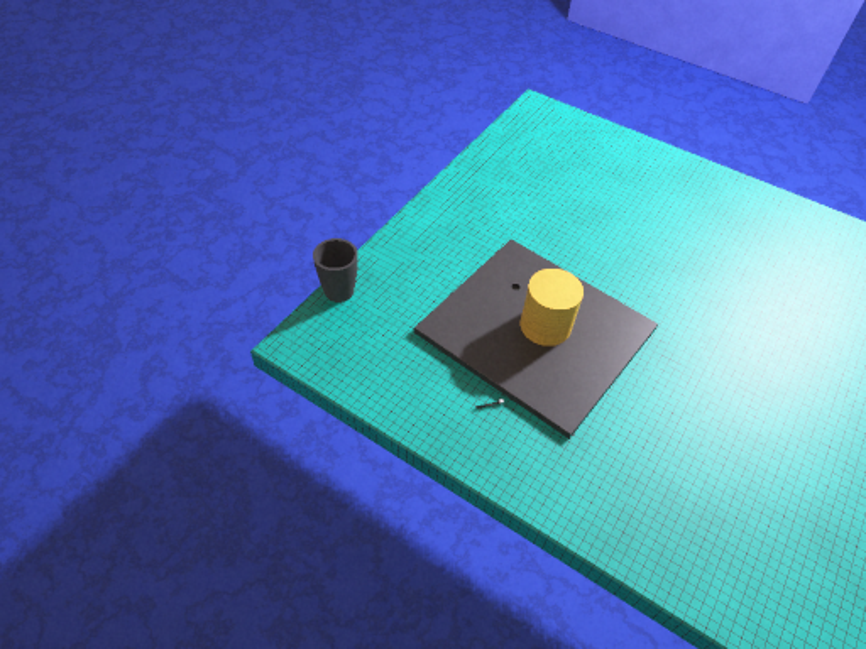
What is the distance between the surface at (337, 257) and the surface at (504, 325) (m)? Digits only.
0.189
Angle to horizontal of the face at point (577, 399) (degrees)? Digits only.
0
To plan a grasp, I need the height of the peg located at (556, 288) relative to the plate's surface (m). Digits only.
0.058
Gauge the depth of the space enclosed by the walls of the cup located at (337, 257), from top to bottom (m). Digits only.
0.054
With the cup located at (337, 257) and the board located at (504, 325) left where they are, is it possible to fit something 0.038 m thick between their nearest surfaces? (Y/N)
Y.
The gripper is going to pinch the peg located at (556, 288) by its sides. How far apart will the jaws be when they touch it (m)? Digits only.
0.053
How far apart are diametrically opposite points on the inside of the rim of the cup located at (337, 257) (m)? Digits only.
0.039
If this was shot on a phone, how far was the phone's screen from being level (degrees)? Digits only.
38
